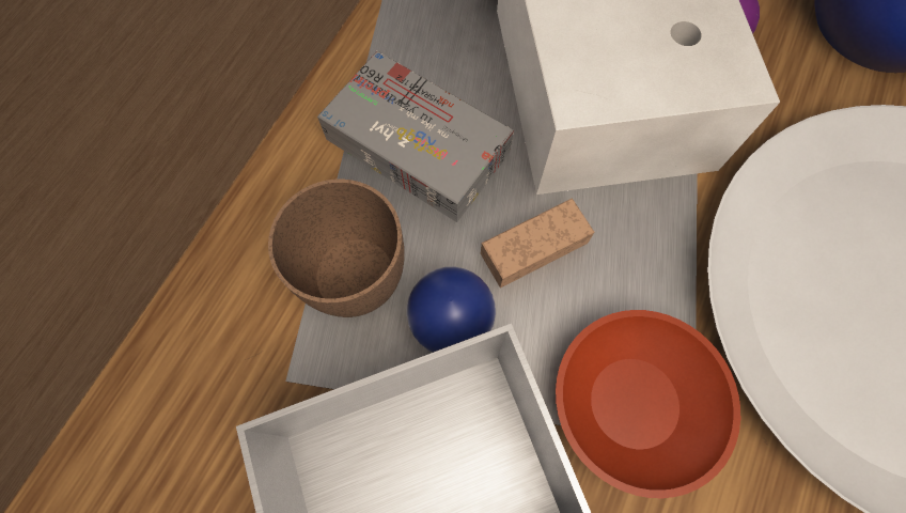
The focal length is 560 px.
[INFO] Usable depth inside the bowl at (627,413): 1.9 cm
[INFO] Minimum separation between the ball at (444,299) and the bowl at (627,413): 3.5 cm
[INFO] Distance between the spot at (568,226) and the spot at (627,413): 9.6 cm
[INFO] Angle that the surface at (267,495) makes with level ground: 90°
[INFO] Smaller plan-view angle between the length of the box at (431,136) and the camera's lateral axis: 35°
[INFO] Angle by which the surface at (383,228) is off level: 80°
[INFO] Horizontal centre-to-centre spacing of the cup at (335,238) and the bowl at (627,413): 15.4 cm
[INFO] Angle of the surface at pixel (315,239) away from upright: 14°
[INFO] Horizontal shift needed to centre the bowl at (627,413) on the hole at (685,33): 17.0 cm
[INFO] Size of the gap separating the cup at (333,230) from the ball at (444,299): 0.8 cm
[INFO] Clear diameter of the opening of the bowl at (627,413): 7.6 cm
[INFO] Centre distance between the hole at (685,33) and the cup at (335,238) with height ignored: 19.4 cm
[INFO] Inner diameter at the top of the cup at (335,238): 5.5 cm
